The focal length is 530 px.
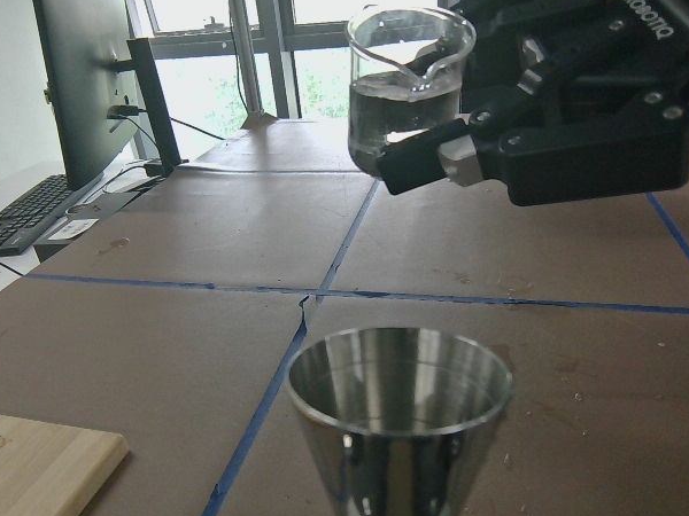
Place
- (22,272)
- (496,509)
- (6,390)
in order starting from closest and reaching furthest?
(496,509), (6,390), (22,272)

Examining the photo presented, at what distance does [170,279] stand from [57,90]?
38.2 centimetres

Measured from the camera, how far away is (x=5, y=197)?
4.188 ft

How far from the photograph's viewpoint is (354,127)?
0.209 meters

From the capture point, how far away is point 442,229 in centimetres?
70.7

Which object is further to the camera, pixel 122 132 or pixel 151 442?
pixel 122 132

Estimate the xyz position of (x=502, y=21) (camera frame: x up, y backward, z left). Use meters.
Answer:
(0.099, -0.223, -0.066)

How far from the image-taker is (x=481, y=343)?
1.594ft

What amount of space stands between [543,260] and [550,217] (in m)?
0.125

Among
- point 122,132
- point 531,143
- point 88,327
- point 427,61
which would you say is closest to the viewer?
point 531,143

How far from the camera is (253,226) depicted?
76.8 cm

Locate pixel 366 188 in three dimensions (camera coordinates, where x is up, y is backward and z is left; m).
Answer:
(0.112, -0.866, -0.036)

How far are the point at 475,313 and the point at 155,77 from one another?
2.699 feet

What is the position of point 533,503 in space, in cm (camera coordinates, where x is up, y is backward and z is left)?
(-15.7, -33.7, -12.1)

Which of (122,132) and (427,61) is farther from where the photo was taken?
(122,132)

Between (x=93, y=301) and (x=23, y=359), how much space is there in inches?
4.19

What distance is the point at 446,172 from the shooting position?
0.198 meters

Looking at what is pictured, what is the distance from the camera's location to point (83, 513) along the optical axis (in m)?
0.360

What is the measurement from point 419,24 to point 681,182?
0.107 m

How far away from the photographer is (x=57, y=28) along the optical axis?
79.3 cm

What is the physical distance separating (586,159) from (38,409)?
0.473 m

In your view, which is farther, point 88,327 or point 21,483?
point 88,327

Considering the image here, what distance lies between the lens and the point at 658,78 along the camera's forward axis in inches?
6.96
